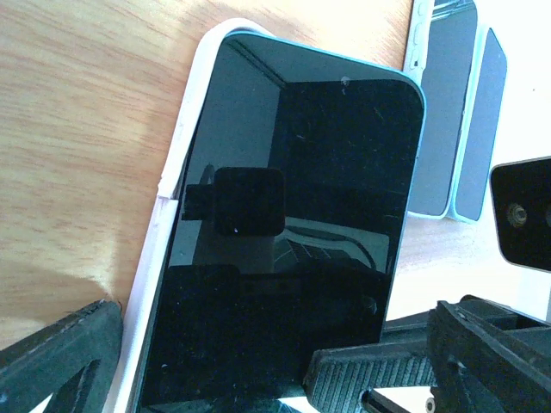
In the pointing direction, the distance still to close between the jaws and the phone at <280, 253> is 0.019 metres.
